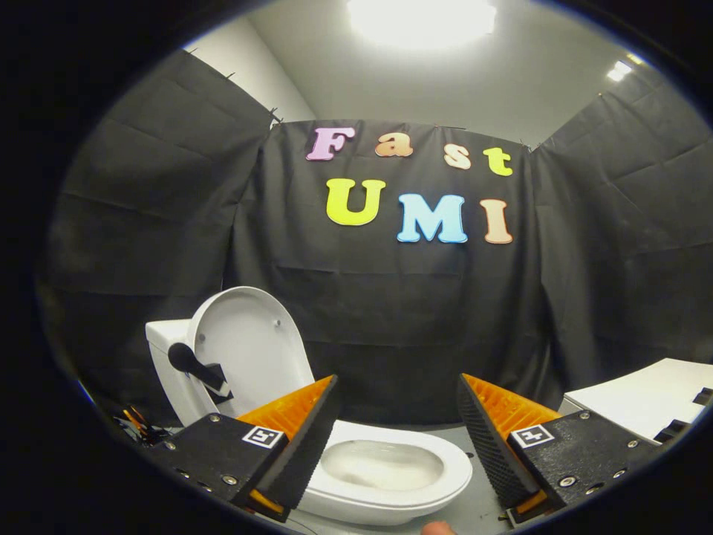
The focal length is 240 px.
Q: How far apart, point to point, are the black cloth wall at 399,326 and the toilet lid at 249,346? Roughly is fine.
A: 82 centimetres
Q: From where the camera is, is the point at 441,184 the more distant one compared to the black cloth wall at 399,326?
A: Yes
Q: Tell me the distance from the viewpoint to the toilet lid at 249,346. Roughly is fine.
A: 46 centimetres
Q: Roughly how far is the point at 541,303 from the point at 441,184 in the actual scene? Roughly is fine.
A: 99 centimetres
